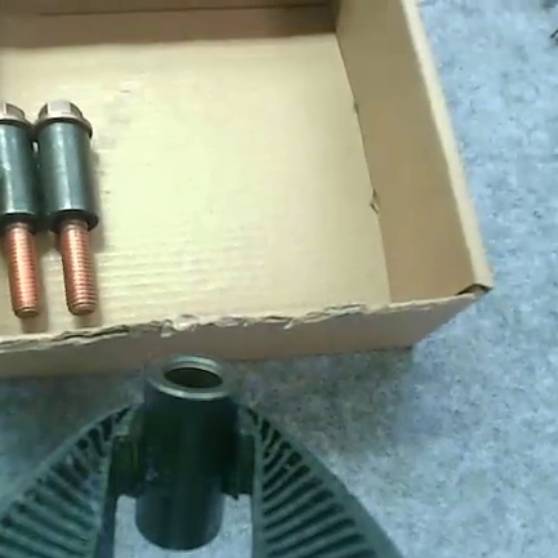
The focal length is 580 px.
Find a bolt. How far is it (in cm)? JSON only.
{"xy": [63, 129], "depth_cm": 19.5}
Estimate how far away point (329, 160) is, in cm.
21.8
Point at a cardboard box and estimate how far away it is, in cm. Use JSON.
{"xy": [289, 213], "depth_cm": 20.9}
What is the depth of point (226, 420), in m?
0.115
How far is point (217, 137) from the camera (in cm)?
21.8
